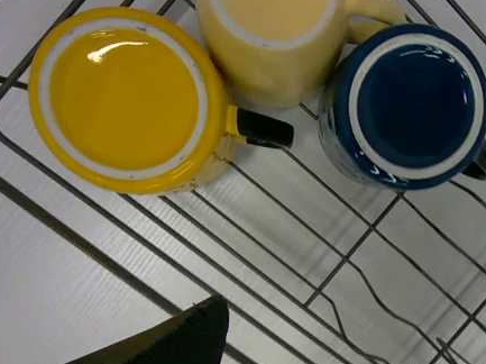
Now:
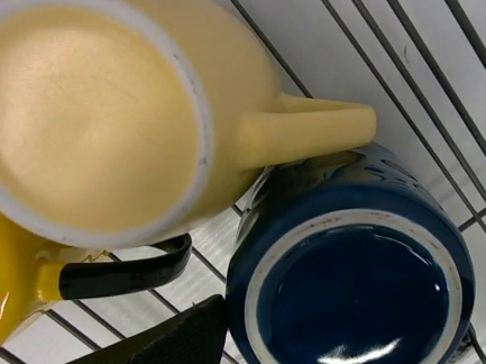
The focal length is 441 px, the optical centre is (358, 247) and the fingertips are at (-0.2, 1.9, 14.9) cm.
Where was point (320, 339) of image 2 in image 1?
[391, 138]
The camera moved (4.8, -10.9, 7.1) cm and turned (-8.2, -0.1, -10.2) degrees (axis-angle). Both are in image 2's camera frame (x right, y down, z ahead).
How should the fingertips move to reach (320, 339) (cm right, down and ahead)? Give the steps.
In image 1: (391, 138)
Lens distortion: small
Corrected for the turn = (391, 138) rotated by (8.2, 0.1, 10.2) degrees = (419, 77)
Disparity in y = 77 − 339 = -262 px
Pixels from centre = 77 − 247 = -170 px
Depth = (focal length × move down − pixels from centre × move ahead) ÷ disparity = (441 × (-10.9) − (-170) × 7.1) ÷ (-262) = (-4806.9 − (-1207)) ÷ (-262) = -3599.9 ÷ (-262) = 13.7 cm
Right of the camera = (x − centre x) × depth ÷ focal length = (320 − 358) × 13.7 ÷ 441 = -1.2 cm
Down from the camera = (y − centre y) × depth ÷ focal length = (339 − 247) × 13.7 ÷ 441 = 2.9 cm
Offset = (right, down, depth) − fingertips = (-1.2, 2.9, 13.7) − (-0.2, 1.9, 14.9) = (-1.0, 1.0, -1.2) cm
If I closed now, would that point be between the fingertips? yes
